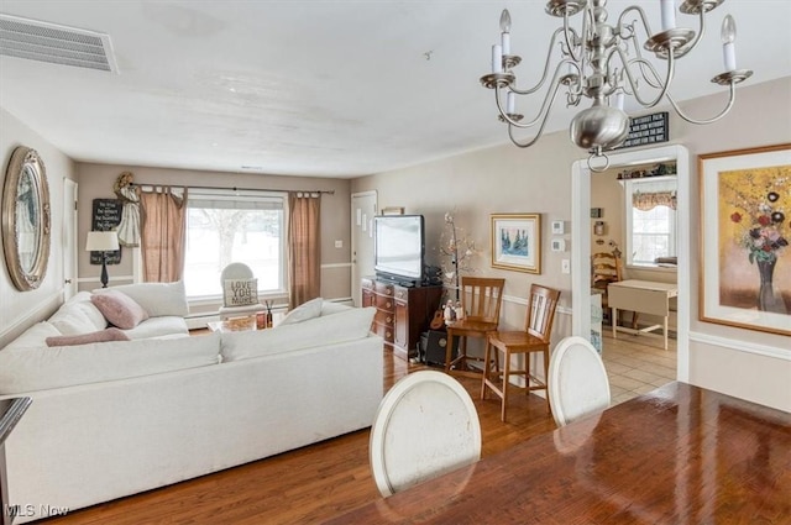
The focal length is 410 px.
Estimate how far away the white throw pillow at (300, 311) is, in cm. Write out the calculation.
Edges: (279, 323), (322, 306)
Physical span ≈ 35.7 cm
Apparent span = √((322 - 279)² + (323 - 306)²) = 46 px
Depth = focal length × physical span / apparent span = 410 × 35.7 / 46 = 318.2 cm
